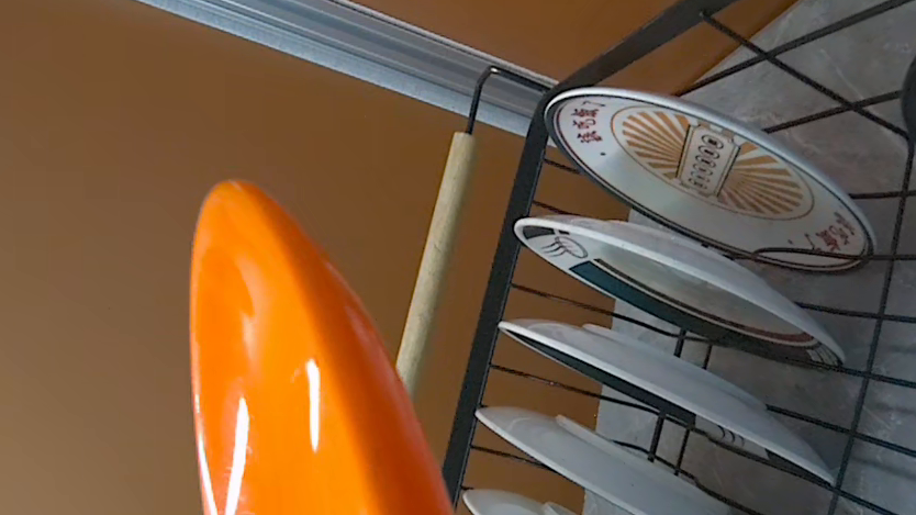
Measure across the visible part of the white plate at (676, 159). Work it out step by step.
Real span ≈ 18.1 cm
Opposite edges: (554, 98), (869, 255)
Span in pixels = sqrt((869 - 554)^2 + (255 - 98)^2) = 352 px
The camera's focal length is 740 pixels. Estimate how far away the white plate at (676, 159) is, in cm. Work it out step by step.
Depth = focal length * real span / span in pixels = 740 * 18.1 / 352 = 38.1 cm
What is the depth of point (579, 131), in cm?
42.2
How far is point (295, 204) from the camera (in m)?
0.666
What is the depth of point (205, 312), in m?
0.155
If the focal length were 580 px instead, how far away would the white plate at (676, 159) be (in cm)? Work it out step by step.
Depth = focal length * real span / span in pixels = 580 * 18.1 / 352 = 29.8 cm
